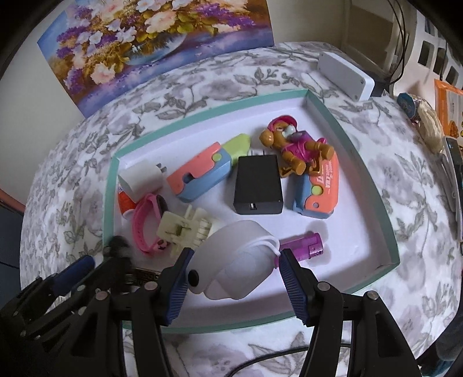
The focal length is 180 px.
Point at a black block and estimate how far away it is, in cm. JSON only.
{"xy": [257, 186], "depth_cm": 14.9}
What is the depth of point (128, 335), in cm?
14.7
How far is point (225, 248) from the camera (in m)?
0.090
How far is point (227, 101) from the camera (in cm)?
24.0
